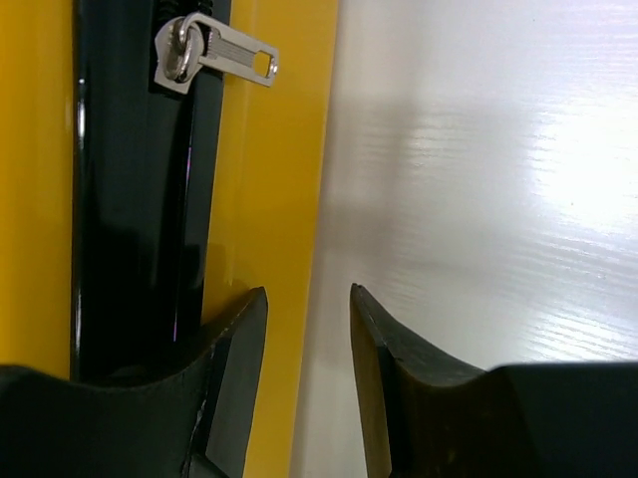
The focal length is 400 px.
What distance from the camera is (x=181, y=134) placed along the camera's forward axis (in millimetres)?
101

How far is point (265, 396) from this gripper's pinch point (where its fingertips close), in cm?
4.4

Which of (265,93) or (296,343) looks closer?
(265,93)

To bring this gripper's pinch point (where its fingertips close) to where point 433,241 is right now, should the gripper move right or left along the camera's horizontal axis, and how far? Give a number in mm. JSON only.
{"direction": "right", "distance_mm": 60}

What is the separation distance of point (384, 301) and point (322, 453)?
0.364 ft

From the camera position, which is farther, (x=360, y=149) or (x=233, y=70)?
(x=360, y=149)

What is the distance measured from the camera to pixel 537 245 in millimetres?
175

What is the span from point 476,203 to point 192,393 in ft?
0.516

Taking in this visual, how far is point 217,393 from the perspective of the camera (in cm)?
7.9

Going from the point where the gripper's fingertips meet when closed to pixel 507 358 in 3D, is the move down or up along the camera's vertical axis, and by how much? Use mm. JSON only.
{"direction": "down", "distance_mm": 37}

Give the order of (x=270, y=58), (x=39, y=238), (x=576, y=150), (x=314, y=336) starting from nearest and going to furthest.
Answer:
(x=39, y=238) < (x=270, y=58) < (x=576, y=150) < (x=314, y=336)

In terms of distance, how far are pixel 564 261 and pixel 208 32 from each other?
0.548 ft

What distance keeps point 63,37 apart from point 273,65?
0.057 meters

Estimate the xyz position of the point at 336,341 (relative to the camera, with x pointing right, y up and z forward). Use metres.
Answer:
(0.009, -0.056, 0.223)

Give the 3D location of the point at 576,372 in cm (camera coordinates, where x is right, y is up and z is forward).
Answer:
(2.1, -1.1, 3.1)

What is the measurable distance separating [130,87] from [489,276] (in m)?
0.165

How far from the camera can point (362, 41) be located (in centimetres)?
19.2

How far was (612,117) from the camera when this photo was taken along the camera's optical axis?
15.7 cm

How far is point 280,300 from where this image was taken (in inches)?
5.92

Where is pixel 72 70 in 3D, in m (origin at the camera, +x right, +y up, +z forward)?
(-0.053, 0.036, 0.081)

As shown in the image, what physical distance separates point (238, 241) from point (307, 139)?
0.048 m

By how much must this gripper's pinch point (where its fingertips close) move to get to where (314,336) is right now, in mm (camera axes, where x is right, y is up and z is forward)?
(1, -35, 79)

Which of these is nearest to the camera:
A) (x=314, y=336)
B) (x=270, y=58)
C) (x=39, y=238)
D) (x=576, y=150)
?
(x=39, y=238)

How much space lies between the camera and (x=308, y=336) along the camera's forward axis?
230 mm

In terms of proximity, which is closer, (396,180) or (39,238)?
(39,238)

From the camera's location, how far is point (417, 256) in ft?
0.647

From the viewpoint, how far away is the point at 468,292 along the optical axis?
0.625 feet
